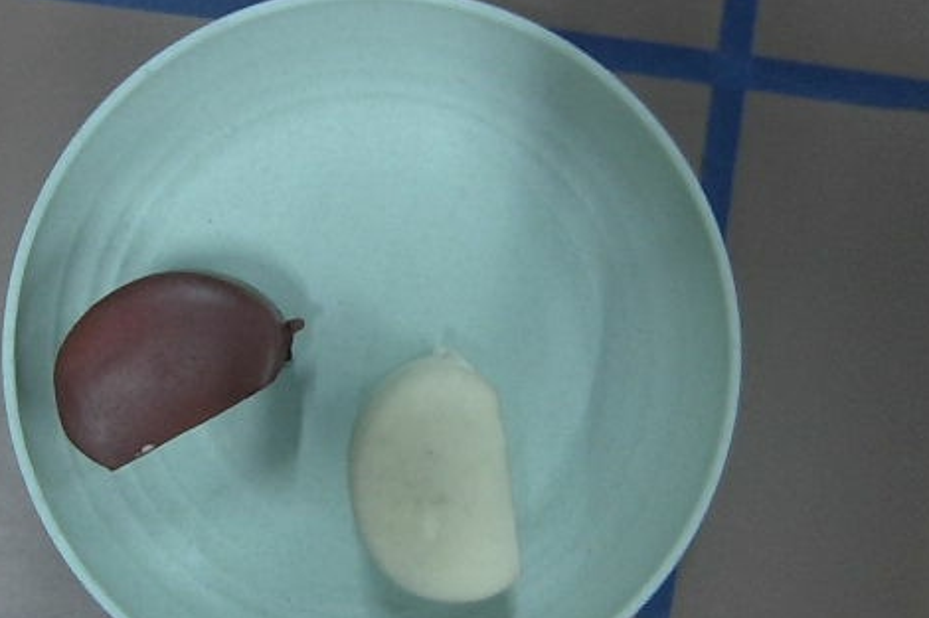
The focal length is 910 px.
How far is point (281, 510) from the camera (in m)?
0.272
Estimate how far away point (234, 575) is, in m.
0.271
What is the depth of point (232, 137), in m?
0.263
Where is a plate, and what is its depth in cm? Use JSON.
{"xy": [404, 160], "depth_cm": 26.6}
